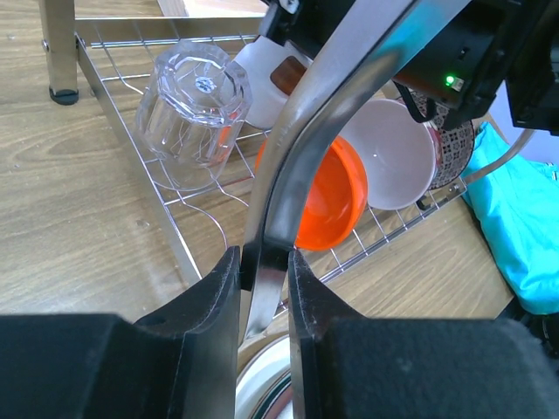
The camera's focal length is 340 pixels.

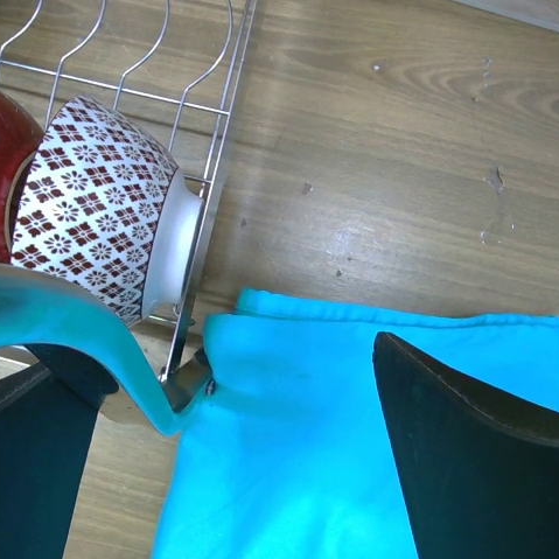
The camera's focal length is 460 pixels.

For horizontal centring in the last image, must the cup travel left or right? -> right
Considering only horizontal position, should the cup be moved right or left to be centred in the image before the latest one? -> right
